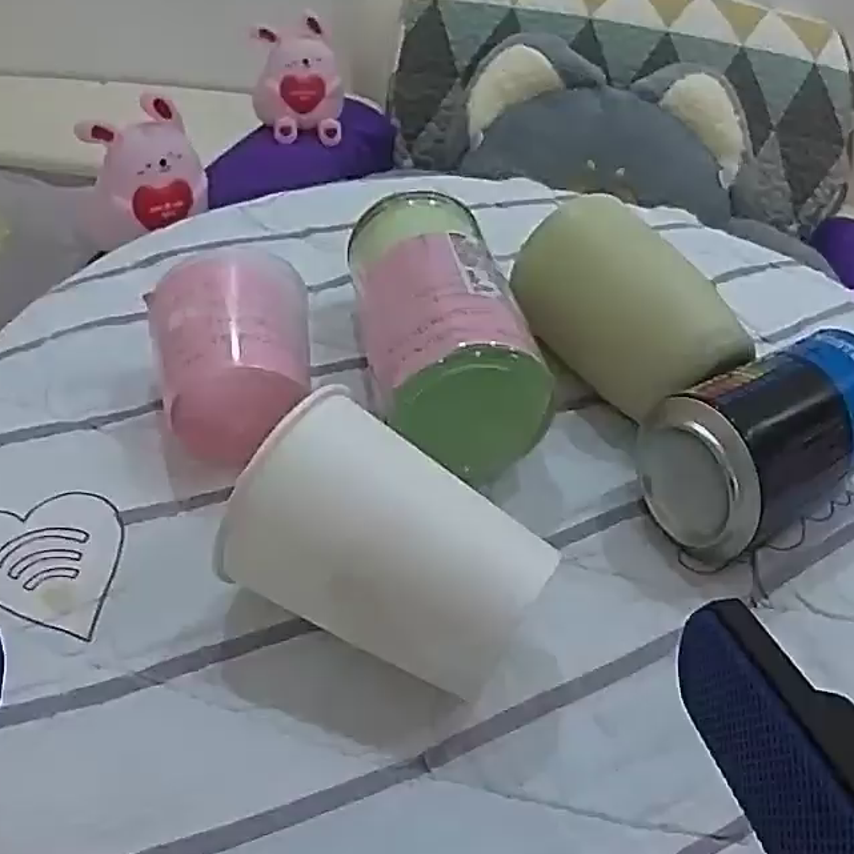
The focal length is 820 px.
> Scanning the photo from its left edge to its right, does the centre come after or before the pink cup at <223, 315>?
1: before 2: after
2
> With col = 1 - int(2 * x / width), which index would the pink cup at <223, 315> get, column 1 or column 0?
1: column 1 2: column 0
1
